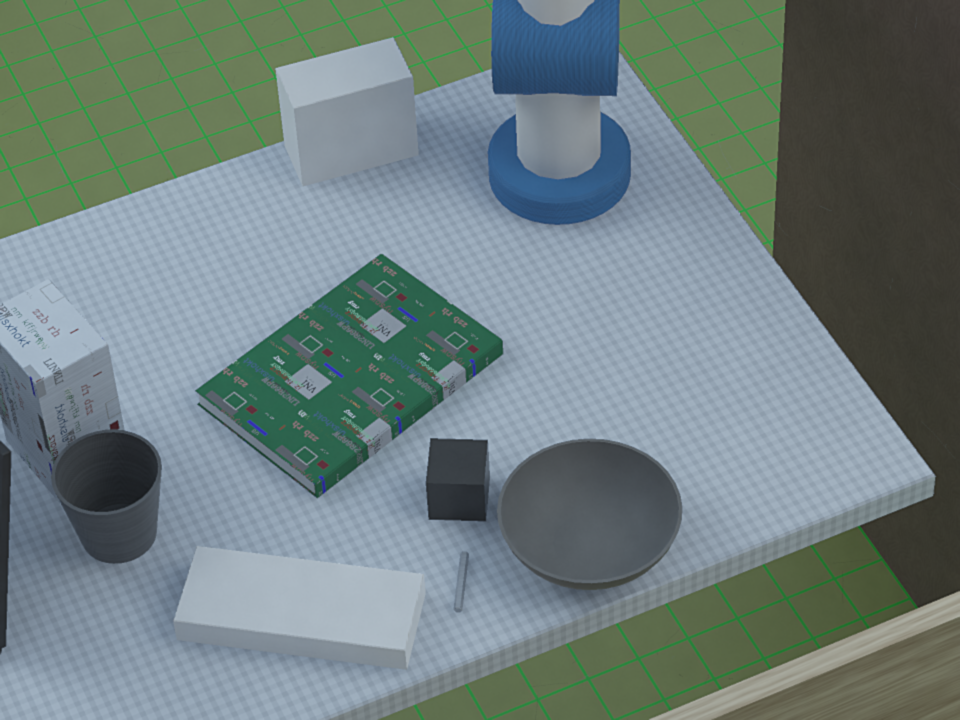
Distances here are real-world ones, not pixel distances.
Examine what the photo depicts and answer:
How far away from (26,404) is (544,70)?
52.9cm

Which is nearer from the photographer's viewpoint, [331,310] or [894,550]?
[331,310]

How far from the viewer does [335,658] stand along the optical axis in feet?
7.954

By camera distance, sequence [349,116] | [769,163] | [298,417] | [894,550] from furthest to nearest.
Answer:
[769,163] → [894,550] → [349,116] → [298,417]

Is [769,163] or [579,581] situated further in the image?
[769,163]

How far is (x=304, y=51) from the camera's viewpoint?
3859 mm

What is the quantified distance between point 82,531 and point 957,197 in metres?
0.877

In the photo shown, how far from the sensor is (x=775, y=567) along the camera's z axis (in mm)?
3288

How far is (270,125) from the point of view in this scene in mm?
3772

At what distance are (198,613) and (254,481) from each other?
6.41 inches

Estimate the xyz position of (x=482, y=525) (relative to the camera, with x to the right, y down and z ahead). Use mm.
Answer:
(2, 136, 2513)

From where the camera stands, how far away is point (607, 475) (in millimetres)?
2517

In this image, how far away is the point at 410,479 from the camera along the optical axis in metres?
2.548

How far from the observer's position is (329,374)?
2.604 metres

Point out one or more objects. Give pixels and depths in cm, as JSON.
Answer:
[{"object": "cube", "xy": [458, 479], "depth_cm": 248.4}]

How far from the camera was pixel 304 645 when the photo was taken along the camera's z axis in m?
2.419

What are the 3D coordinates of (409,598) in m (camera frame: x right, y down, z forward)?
(-0.056, 0.190, 2.432)

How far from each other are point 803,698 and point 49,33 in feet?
6.408
